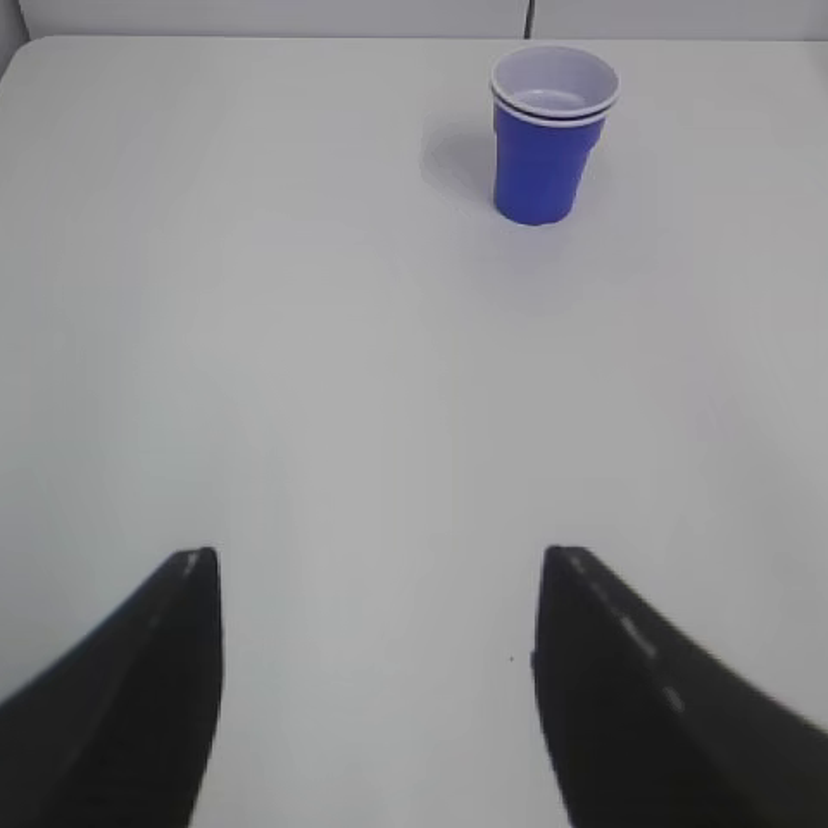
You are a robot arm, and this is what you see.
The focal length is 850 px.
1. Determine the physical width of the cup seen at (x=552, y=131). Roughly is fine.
0.06 metres
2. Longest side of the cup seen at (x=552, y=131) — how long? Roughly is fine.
0.10 metres
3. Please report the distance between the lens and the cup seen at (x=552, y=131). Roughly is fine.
0.47 metres
